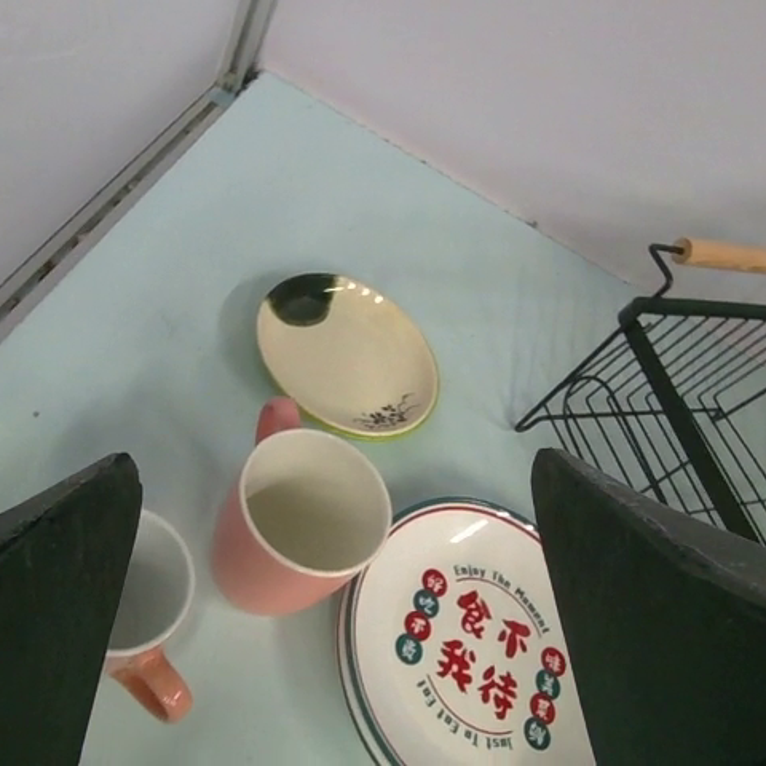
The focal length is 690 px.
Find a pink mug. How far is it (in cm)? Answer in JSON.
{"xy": [304, 525], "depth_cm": 40.7}
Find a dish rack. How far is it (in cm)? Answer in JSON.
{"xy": [736, 406], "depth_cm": 72.8}
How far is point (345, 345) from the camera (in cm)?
54.6
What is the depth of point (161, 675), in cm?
30.5
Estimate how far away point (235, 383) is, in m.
0.494
